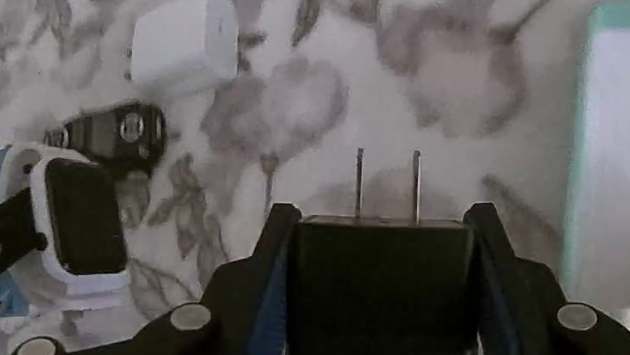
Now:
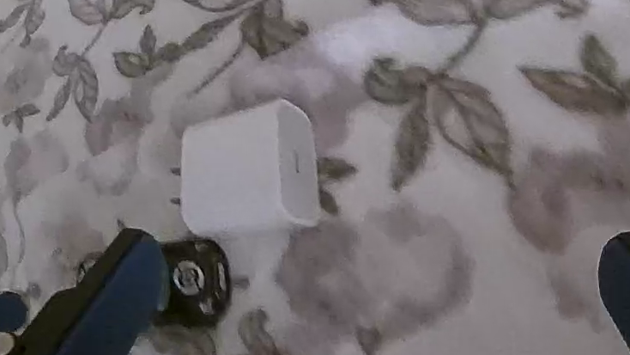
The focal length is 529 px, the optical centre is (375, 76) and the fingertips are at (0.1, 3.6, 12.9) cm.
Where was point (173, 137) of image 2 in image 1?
[129, 31]
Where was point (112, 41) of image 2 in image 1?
out of view
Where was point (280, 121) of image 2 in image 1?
out of view
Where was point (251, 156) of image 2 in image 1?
[185, 23]
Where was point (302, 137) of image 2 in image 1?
[225, 10]
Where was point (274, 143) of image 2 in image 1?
[202, 10]
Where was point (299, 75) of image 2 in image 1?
out of view
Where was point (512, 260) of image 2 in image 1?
[379, 86]
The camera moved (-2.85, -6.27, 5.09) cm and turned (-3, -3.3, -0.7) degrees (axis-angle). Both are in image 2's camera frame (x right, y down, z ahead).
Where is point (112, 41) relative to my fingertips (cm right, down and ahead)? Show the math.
Same point in image 1: out of view, so can't triangulate
Depth by eye ≈ 26.1 cm
Right of the camera ≈ -14.3 cm
Down from the camera ≈ -1.9 cm
From the fingertips = (right, down, depth) - fingertips = (-14.3, -1.9, 26.1) - (0.1, 3.6, 12.9) = (-14.4, -5.5, 13.2) cm
Between the fingers? no
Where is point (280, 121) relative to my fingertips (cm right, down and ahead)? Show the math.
Same point in image 1: out of view, so can't triangulate
Depth by eye ≈ 17.2 cm
Right of the camera = (x - centre x) × depth / focal length = (280 - 375) × 17.2 / 529 = -3.1 cm
Down from the camera = (y - centre y) × depth / focal length = (121 - 76) × 17.2 / 529 = 1.5 cm
From the fingertips = (right, down, depth) - fingertips = (-3.1, 1.5, 17.2) - (0.1, 3.6, 12.9) = (-3.2, -2.1, 4.3) cm
Between the fingers? no
